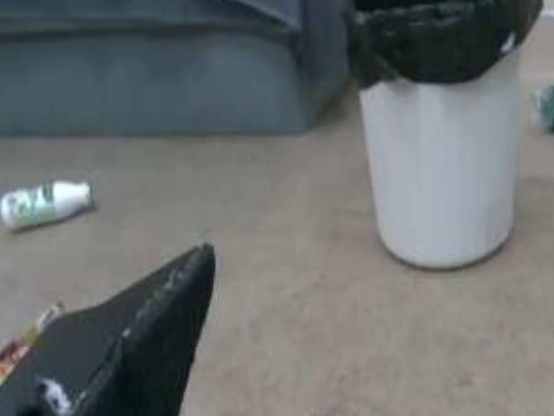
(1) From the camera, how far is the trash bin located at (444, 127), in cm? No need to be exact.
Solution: around 73 cm
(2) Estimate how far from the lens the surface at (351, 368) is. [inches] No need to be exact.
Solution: around 27 in
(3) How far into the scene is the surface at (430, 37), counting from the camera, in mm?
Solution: around 688 mm
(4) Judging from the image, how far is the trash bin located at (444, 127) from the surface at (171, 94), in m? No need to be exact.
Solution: around 0.75 m
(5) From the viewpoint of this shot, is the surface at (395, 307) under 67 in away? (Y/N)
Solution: Y
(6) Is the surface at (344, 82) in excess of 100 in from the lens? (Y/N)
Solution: N
